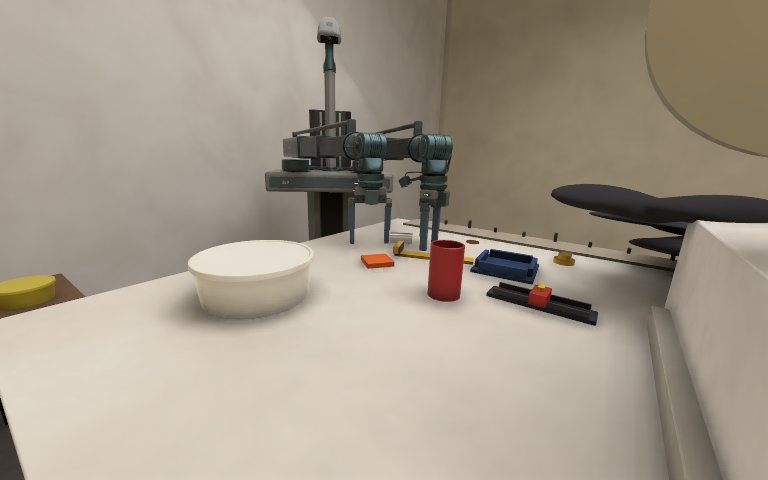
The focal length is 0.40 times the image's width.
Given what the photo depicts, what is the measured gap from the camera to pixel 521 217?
365.5 centimetres

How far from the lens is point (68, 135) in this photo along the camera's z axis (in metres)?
1.38

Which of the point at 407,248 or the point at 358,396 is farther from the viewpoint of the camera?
the point at 407,248

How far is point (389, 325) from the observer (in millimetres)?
447

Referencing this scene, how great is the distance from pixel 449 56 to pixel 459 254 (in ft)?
13.10

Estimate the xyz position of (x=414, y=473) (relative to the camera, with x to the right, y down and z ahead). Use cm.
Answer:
(2.3, 17.5, 24.0)

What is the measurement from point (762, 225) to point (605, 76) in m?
3.40

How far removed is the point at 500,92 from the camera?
11.587 feet

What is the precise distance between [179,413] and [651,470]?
39.4 cm

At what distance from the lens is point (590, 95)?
3.07m

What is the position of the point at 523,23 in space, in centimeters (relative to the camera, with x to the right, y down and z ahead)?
(143.0, -222.0, 327.9)

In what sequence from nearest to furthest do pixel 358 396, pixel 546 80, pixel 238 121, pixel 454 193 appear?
pixel 358 396
pixel 238 121
pixel 546 80
pixel 454 193

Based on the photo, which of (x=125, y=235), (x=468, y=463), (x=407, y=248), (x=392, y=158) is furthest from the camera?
(x=125, y=235)

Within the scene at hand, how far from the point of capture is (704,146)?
2.69 metres

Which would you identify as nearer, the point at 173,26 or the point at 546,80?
the point at 173,26

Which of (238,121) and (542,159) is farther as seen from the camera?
(542,159)

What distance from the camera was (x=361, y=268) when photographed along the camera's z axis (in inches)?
26.21

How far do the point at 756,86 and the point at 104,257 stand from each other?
2.11 metres

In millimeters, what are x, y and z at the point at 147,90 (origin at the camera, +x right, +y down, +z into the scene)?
(-1162, -735, 1572)

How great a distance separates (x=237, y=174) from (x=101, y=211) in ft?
2.32

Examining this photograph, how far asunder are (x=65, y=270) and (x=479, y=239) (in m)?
1.80

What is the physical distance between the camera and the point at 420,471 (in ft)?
0.79

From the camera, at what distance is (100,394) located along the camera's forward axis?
0.31m
